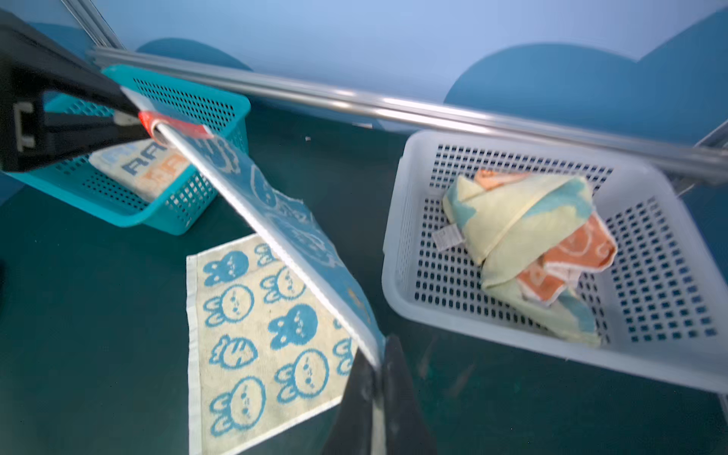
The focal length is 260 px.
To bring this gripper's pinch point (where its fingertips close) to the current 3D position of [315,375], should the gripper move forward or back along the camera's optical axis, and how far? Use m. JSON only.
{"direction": "forward", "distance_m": 0.224}

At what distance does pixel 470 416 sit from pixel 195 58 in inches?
30.84

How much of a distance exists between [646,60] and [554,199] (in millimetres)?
217

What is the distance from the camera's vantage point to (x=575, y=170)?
0.372 metres

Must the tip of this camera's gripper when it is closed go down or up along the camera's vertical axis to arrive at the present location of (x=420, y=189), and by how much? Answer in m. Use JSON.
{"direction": "up", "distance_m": 0.086}

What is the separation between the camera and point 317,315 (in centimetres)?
35.5

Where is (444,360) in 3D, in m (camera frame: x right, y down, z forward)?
(0.101, 0.177, 0.322)

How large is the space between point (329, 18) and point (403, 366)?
0.491 m

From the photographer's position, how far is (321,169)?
19.33 inches

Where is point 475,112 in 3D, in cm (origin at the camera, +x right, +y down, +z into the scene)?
(18.9, -15.8, 43.8)

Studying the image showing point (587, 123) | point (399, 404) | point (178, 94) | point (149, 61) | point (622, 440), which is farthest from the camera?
point (149, 61)

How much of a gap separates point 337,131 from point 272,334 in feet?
1.246

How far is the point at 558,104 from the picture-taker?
40.8 centimetres

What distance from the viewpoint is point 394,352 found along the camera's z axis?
8.4 centimetres

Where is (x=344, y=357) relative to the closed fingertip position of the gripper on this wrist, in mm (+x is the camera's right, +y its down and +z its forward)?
(-26, 126, 233)

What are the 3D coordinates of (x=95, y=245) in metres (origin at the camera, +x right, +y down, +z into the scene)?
(-0.443, 0.054, 0.418)

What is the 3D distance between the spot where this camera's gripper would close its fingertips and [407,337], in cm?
27.0

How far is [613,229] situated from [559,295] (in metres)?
0.140

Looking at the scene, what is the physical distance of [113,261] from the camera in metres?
0.403

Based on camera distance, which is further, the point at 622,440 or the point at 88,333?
the point at 88,333

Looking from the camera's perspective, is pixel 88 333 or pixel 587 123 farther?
pixel 587 123

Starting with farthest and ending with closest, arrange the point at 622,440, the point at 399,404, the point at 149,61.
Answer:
the point at 149,61 → the point at 622,440 → the point at 399,404

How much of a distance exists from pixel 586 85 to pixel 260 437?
61.4cm

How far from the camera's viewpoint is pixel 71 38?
0.558 metres

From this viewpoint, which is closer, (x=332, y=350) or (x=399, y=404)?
(x=399, y=404)

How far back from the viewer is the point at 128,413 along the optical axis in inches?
11.93

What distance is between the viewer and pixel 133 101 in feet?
0.516
